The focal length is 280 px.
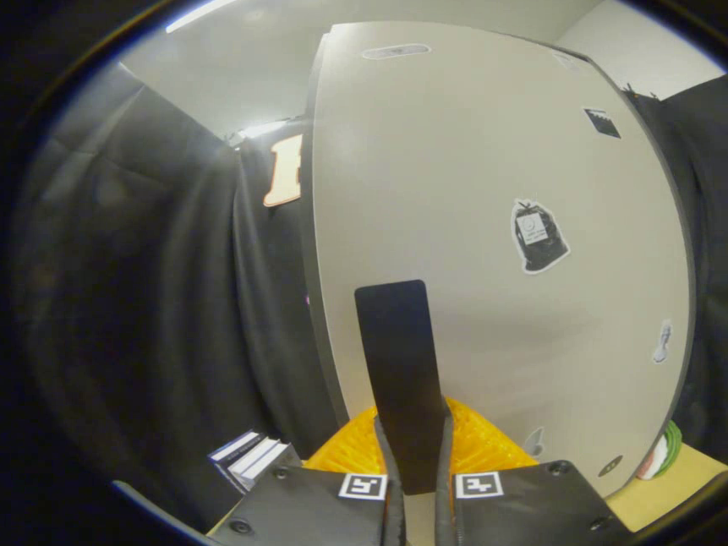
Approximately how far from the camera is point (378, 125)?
17.0cm

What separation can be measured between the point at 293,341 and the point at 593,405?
0.772 metres

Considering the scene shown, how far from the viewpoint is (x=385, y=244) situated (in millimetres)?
160

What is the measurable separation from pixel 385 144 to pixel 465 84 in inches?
4.30

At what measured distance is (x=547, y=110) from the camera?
0.166 metres

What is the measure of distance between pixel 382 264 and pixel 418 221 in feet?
0.123

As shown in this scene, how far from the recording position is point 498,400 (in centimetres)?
14.6

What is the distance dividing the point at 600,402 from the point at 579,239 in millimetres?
155

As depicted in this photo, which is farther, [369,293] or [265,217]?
[265,217]

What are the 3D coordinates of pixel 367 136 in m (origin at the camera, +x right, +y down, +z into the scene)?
(-0.003, -0.107, 0.169)

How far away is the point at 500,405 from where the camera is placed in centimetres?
14.5

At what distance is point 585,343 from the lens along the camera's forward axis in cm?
14.4

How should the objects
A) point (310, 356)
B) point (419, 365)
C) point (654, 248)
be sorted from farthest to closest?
point (310, 356), point (654, 248), point (419, 365)

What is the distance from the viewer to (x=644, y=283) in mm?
143

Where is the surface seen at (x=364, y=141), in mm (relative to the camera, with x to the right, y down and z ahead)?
(-5, -101, 169)

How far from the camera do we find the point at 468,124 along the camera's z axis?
0.167 meters

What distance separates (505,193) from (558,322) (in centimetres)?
10.7

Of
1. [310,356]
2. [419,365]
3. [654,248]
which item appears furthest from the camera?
[310,356]

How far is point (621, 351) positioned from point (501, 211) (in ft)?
0.537

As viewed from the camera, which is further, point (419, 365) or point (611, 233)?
point (611, 233)

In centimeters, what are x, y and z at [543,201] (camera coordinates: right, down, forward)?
(12.1, -6.0, 15.8)

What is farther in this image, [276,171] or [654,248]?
[276,171]

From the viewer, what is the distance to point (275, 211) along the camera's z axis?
871 mm
